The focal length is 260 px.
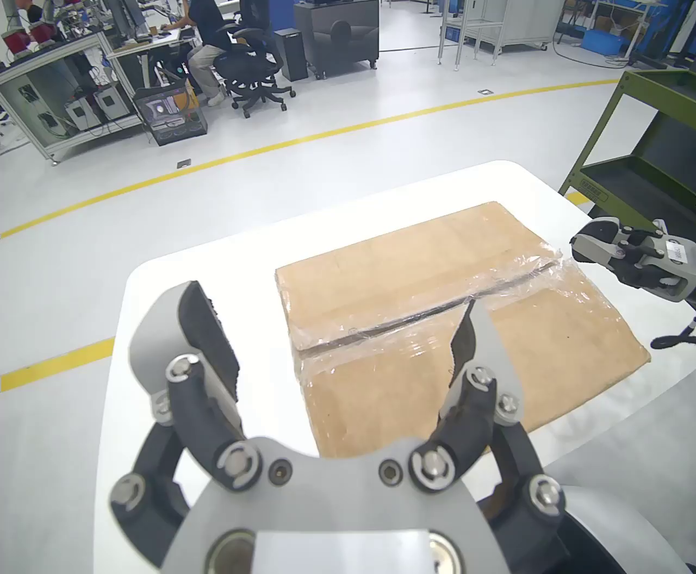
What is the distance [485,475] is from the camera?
30.5cm

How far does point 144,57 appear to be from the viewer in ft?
6.900

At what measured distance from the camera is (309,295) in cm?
28.0

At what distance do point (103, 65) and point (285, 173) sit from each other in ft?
8.095

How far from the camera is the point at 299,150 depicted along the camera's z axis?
2.109 metres

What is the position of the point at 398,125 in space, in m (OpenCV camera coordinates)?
(0.532, -1.450, 2.235)

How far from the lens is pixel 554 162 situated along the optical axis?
68.36 inches

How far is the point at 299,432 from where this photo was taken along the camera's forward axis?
14.05 inches

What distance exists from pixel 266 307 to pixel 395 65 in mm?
4158

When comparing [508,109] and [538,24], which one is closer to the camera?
[508,109]

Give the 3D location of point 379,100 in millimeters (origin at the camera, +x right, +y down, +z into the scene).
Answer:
(421, -1948, 2598)

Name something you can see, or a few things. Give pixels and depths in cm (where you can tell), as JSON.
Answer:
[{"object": "lit computer case", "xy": [171, 116], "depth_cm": 227.5}, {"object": "metal-framed workbench", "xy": [49, 108]}]

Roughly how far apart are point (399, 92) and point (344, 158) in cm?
146.2

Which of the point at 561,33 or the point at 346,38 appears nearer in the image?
the point at 346,38

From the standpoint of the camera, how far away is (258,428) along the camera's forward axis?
1.195 ft

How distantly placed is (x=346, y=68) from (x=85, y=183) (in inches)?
130.96

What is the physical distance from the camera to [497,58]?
3.219 meters
